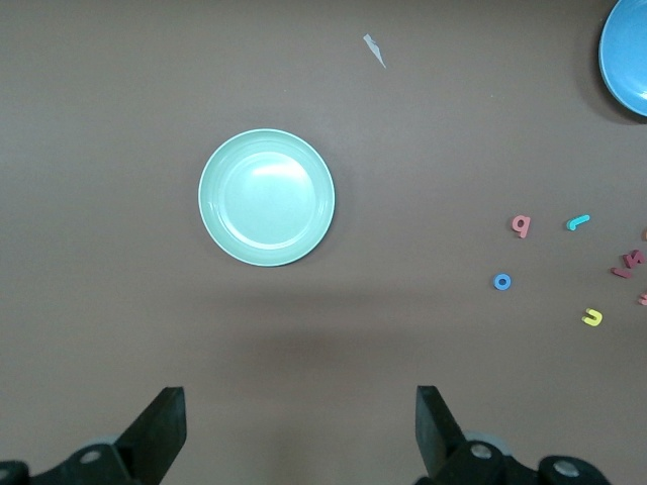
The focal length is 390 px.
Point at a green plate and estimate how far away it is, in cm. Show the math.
Location: (266, 191)
Edge pixels: (266, 129), (266, 266)
Span in the image = 266 - 129 = 137 px
Actual span ≈ 19.8 cm
Distance from the camera = focal length * actual span / span in the image = 390 * 19.8 / 137 = 56.4 cm
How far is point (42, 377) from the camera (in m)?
0.625
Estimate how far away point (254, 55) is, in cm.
56.5
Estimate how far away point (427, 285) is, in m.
0.604
